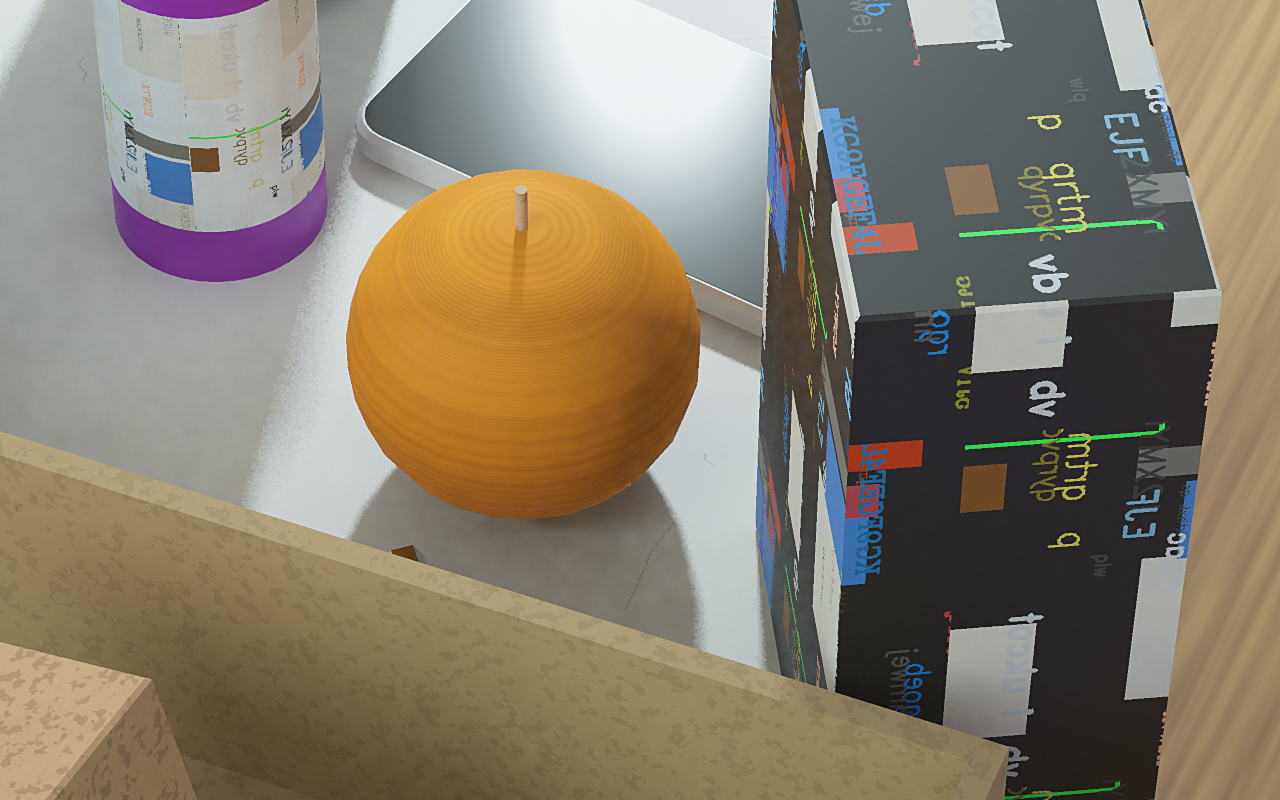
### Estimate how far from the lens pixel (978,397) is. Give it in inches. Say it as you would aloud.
thirty-one inches

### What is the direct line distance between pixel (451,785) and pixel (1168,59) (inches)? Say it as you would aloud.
eleven inches

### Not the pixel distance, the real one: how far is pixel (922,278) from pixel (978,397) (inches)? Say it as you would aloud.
one inch

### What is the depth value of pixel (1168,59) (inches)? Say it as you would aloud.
forty-two inches

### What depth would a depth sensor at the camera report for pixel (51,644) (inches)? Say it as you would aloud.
thirty-six inches

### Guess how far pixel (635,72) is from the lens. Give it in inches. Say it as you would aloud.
forty-one inches

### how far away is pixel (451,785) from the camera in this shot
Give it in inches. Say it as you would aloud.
thirty-five inches

